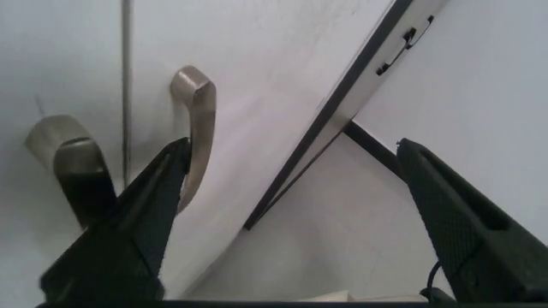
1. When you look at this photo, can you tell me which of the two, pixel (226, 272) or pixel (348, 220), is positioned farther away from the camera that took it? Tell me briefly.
I think pixel (348, 220).
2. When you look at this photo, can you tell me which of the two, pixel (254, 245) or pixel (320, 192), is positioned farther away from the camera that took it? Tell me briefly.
I think pixel (320, 192).
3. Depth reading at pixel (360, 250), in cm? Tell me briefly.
Approximately 99.8 cm.
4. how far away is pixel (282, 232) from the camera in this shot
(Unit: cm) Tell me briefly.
That's 90.8 cm.
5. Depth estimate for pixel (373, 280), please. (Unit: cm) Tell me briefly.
It's about 94.7 cm away.
